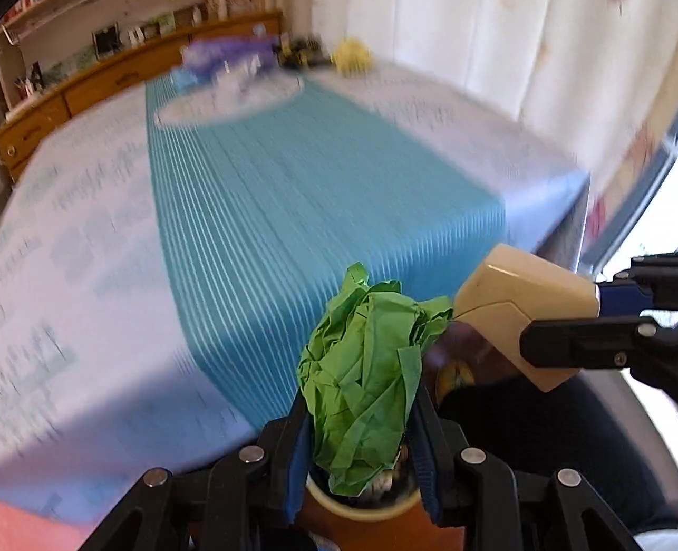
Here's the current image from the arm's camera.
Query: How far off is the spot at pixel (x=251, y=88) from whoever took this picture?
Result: about 378mm
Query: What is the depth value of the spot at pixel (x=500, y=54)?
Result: about 396mm
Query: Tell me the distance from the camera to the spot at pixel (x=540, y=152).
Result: about 286mm
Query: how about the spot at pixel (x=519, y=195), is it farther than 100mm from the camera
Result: yep
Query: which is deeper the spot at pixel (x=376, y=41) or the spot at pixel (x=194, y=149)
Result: the spot at pixel (x=376, y=41)
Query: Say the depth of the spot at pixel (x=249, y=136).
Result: about 278mm
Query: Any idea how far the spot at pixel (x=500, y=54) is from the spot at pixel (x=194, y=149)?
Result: about 485mm
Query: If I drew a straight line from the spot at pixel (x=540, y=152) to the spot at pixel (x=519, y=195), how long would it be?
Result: about 115mm
